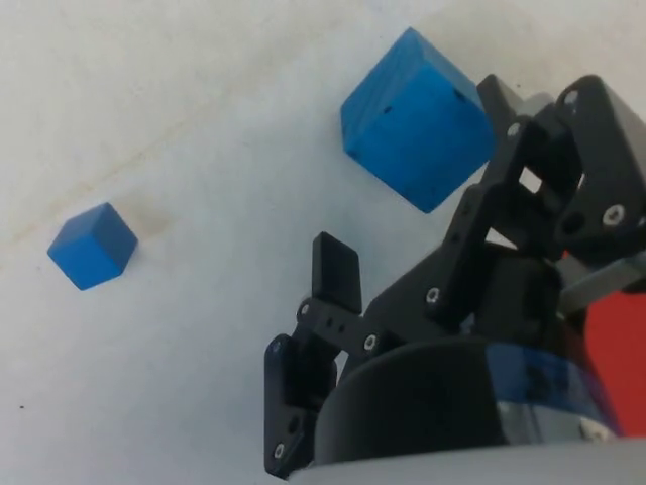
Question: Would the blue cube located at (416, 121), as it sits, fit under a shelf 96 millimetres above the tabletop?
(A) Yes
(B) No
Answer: (A)

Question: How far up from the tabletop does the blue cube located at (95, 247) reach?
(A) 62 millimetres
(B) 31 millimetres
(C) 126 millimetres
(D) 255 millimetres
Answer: (B)

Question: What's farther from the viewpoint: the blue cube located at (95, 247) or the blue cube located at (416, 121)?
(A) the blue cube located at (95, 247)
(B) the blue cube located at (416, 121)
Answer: (A)

